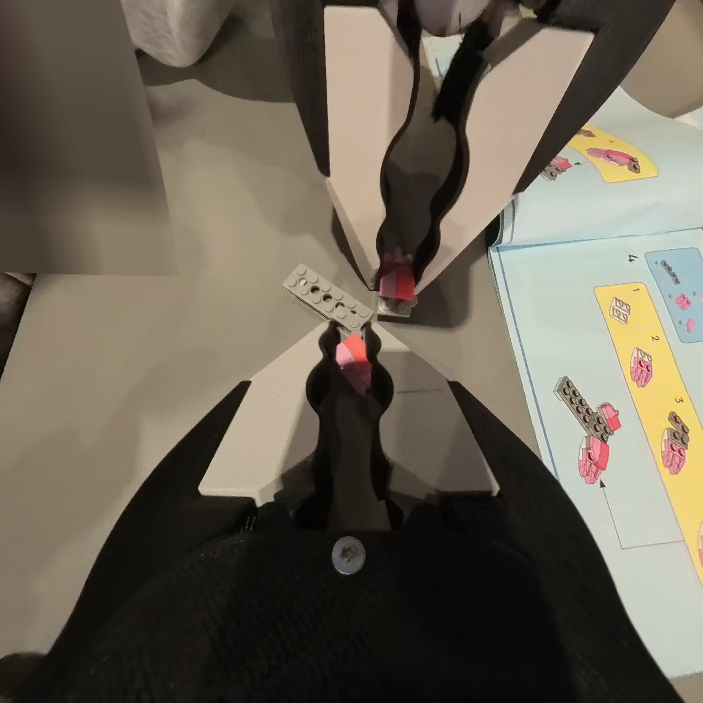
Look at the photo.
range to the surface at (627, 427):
144 millimetres
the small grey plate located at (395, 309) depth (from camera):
141 millimetres
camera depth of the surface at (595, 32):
72 millimetres
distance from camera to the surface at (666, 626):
122 millimetres
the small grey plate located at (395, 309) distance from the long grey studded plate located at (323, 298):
41 millimetres
